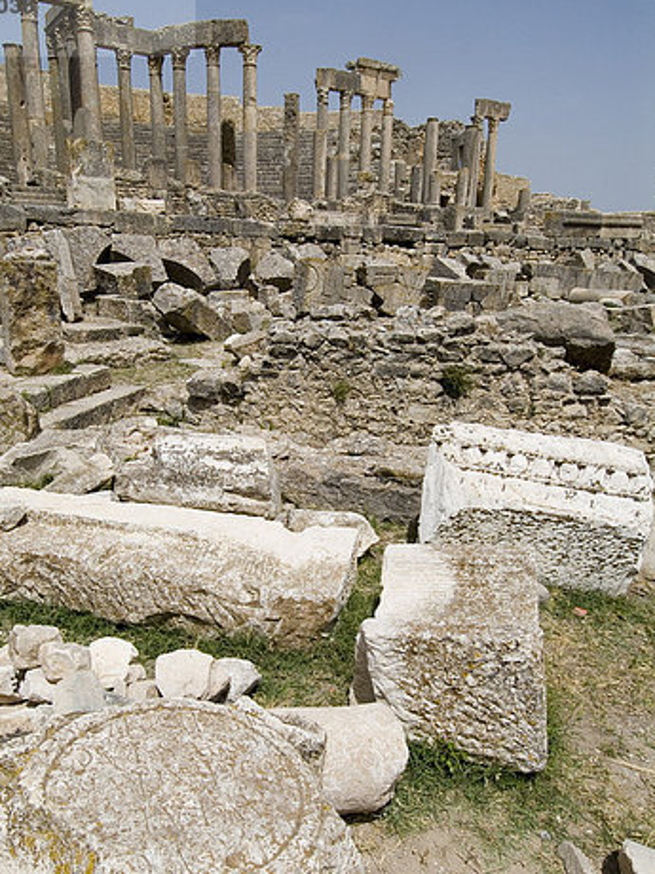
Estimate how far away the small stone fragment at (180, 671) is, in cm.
300.8
